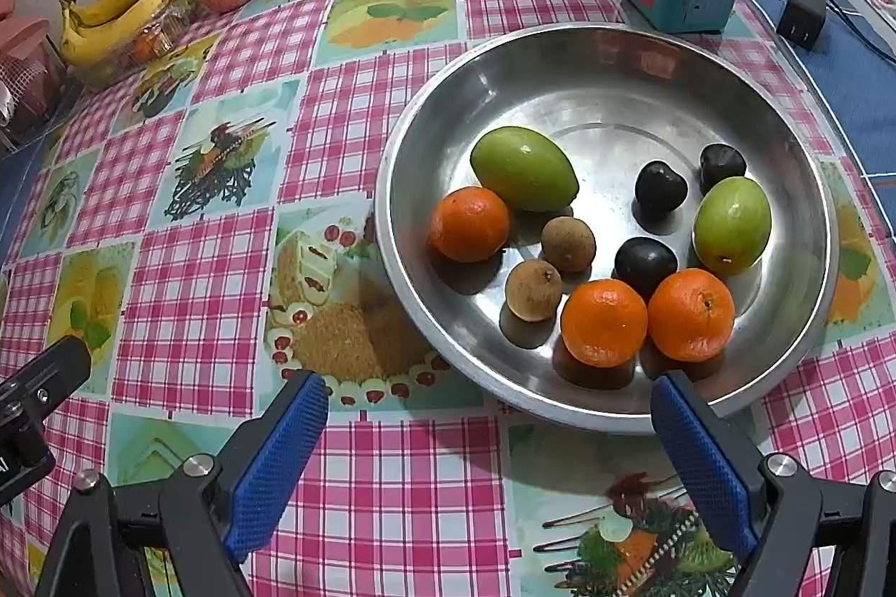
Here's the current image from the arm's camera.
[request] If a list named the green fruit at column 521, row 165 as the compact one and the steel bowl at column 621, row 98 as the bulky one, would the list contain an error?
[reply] No
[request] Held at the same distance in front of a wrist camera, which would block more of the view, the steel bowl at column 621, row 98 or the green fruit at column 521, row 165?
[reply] The steel bowl
